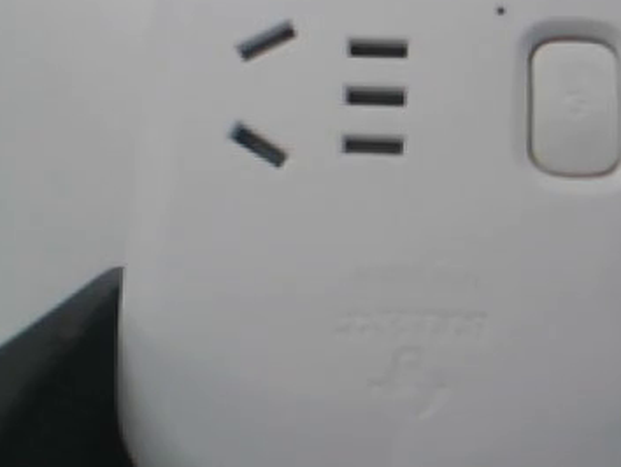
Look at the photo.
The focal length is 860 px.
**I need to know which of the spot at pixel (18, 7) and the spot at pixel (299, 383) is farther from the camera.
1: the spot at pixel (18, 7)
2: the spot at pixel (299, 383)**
1

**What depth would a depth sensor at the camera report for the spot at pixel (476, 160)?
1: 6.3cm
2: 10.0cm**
2

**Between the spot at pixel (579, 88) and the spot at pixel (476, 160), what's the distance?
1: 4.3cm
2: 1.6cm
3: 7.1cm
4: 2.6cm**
2

